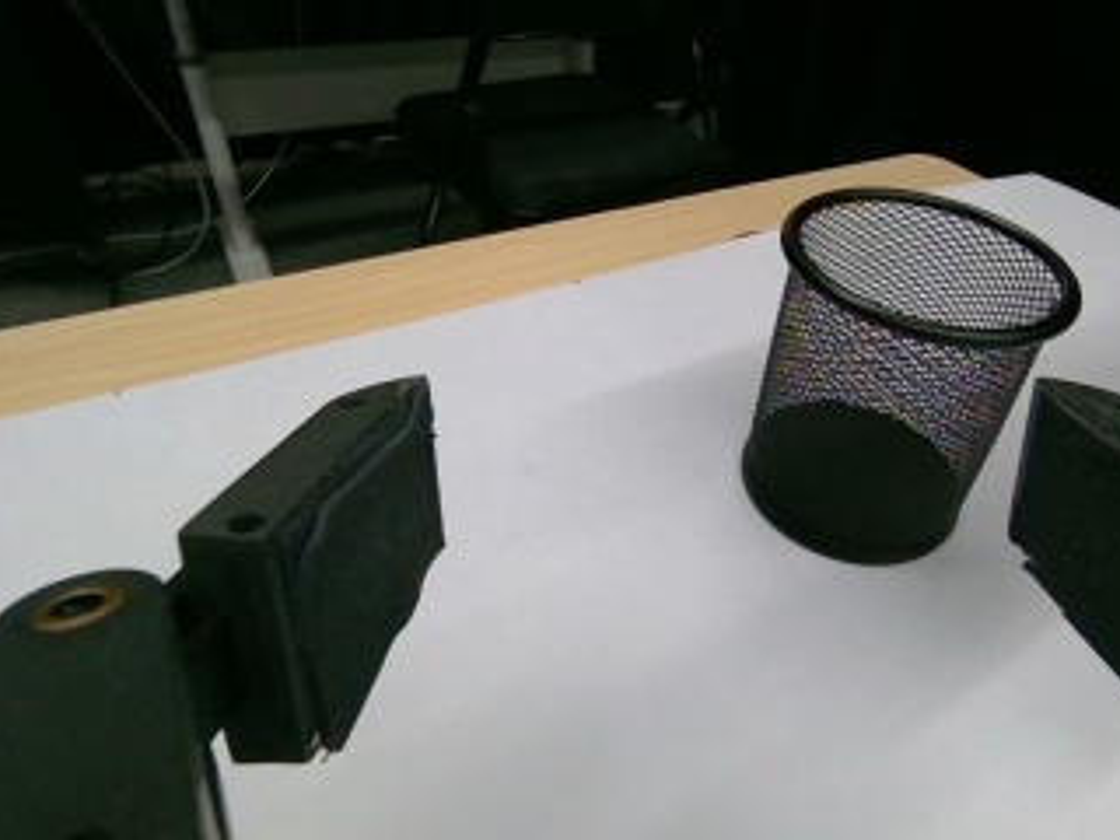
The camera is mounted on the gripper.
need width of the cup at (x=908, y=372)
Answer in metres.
Roughly 0.078 metres.
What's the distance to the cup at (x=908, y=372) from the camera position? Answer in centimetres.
Roughly 21.1 centimetres.
